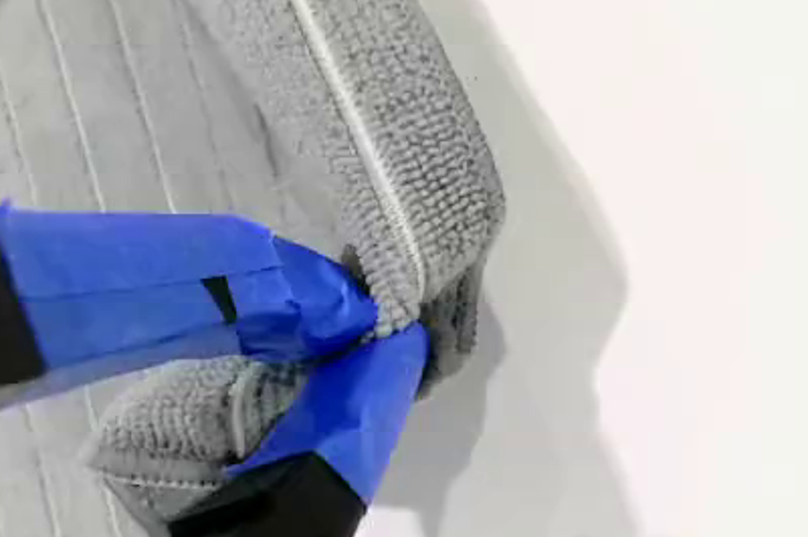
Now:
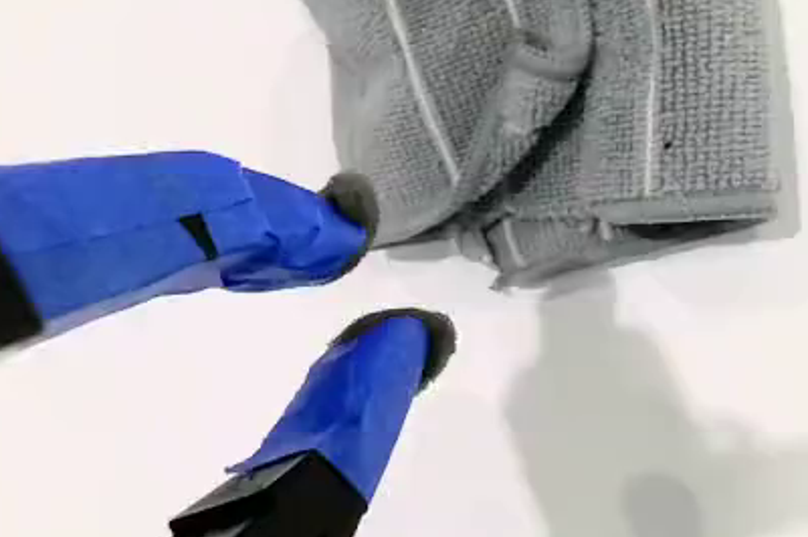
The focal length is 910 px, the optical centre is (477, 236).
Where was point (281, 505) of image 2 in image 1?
on the gripper
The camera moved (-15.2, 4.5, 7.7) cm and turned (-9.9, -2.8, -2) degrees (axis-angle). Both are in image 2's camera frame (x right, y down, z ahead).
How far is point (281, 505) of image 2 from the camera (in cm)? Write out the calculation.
Match in image 1: it moves with the camera, so can't triangulate
Depth ≈ 9.3 cm
